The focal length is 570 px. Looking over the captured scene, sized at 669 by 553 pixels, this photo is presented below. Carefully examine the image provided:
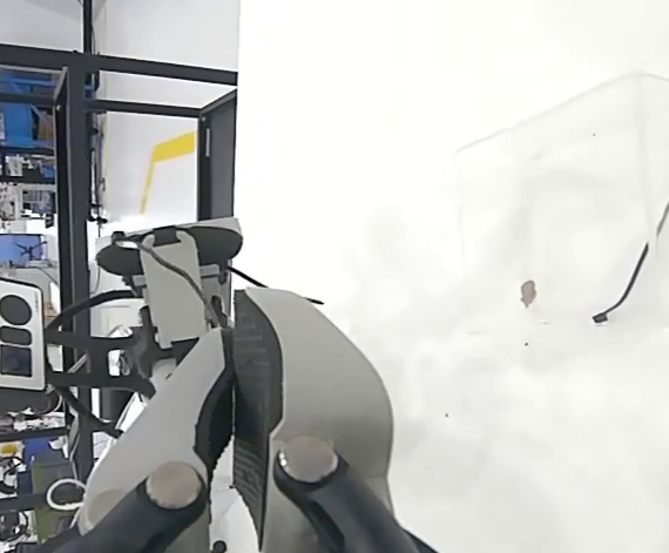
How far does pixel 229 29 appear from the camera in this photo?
82.56 inches

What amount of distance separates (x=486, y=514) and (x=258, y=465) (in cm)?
27.8

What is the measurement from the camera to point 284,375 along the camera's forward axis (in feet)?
0.312

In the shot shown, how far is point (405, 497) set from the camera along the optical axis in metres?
0.406

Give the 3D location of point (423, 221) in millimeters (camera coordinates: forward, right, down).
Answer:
(385, 56, -34)

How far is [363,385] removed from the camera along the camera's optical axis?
0.097 metres

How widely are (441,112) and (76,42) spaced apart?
171.48 inches

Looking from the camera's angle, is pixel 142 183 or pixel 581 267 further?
pixel 142 183

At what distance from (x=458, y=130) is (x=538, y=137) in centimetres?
5.9

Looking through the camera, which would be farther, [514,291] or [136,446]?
[514,291]

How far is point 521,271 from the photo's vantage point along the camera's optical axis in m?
0.317

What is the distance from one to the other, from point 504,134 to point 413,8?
123 millimetres

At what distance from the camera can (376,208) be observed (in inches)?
16.94

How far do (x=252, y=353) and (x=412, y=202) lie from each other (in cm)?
30.0

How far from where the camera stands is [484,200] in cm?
33.9

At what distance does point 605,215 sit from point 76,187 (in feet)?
3.171

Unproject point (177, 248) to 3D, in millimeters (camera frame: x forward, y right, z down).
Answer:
(219, -63, -10)

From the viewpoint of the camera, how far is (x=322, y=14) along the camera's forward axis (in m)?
0.486

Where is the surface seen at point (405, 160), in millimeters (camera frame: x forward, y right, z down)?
(399, 46, -77)

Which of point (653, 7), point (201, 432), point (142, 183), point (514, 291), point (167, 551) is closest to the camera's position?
point (167, 551)

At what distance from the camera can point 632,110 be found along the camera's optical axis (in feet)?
0.858

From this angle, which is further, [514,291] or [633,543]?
[514,291]

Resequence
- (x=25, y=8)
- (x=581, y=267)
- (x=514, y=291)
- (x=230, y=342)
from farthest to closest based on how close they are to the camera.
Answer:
1. (x=25, y=8)
2. (x=514, y=291)
3. (x=581, y=267)
4. (x=230, y=342)
